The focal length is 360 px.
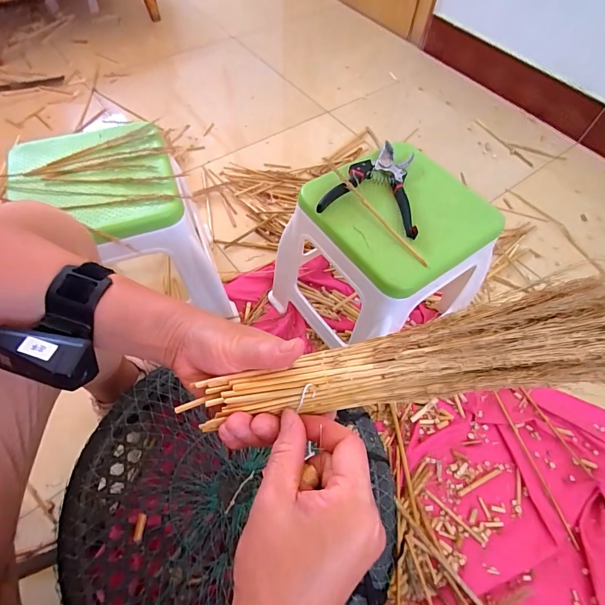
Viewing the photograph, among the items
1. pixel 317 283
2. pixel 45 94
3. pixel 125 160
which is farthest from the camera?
pixel 45 94

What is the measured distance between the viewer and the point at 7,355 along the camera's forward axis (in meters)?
0.256

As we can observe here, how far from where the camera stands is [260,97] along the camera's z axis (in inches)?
47.91

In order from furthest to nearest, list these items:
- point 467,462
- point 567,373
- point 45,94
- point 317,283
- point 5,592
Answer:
point 45,94 > point 317,283 > point 467,462 > point 5,592 > point 567,373

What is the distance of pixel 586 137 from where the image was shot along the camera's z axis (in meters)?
1.159

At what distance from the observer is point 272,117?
3.855 feet

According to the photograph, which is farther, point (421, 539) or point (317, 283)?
point (317, 283)

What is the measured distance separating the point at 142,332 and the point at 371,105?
1227 mm

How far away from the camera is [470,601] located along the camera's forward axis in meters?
0.551

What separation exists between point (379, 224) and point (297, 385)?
342 mm

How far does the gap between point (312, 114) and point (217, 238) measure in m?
0.587

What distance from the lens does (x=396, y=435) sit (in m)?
0.687

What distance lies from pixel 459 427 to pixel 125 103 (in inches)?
54.75

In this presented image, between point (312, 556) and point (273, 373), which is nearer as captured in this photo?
point (312, 556)

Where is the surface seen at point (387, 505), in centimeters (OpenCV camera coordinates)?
(10.0, 23.9, 42.9)

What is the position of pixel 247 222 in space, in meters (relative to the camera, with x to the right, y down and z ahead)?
(-0.143, -0.209, 0.949)

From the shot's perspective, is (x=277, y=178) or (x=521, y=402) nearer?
(x=521, y=402)

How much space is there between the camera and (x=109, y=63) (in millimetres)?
1326

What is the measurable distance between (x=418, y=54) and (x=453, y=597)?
5.402 feet

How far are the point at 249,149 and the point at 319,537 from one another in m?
1.110

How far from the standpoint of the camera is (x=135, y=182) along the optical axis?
21.96 inches

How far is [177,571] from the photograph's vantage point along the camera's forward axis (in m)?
0.387

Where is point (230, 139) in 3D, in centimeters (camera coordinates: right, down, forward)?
(-22.9, -51.9, 116.0)
